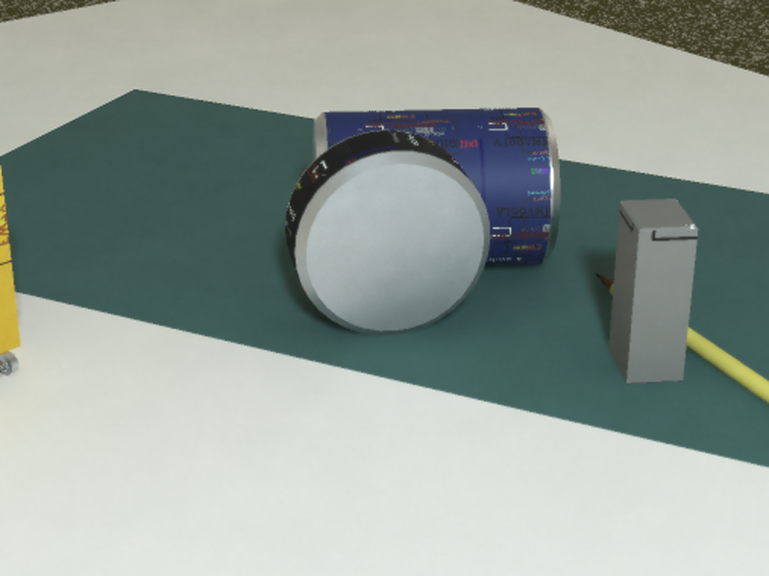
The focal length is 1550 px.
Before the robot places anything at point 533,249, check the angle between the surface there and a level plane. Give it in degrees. 59 degrees.
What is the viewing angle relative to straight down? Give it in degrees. 65 degrees.
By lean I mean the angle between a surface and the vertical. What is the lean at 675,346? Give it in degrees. 0 degrees.
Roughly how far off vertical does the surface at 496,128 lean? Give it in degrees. 69 degrees.
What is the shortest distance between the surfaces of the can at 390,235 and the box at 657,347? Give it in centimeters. 5.6 centimetres.
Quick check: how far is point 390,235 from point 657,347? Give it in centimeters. 12.0 centimetres.
